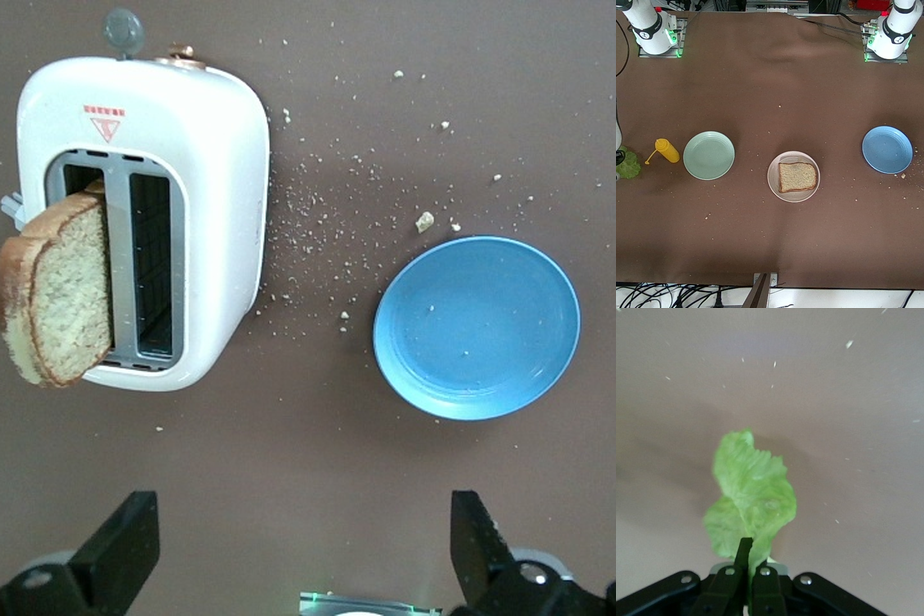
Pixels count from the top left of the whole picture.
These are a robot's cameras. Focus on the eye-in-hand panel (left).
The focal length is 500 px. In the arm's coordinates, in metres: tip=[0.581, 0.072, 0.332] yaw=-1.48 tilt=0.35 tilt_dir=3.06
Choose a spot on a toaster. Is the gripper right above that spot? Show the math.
Toaster: at (225, 217)
Going straight down, the gripper lands at: (347, 228)
Error right in the image ~ -0.074 m
Error up in the image ~ 0.047 m
Image right, in the arm's axes = (cos(yaw), sin(yaw)) = (cos(-1.48), sin(-1.48)) = (0.091, -0.996)
Image up, in the arm's axes = (-sin(yaw), cos(yaw)) = (0.996, 0.091)
Move = error right * image right + error up * image up = -0.074 * (0.091, -0.996) + 0.047 * (0.996, 0.091) = (0.040, 0.078) m
New position = tip + move = (0.581, 0.072) + (0.040, 0.078) = (0.621, 0.150) m
Length of the move = sqrt(0.040**2 + 0.078**2) = 0.088 m
Lined up (within 0.02 m)? 0.088 >= 0.02, so no
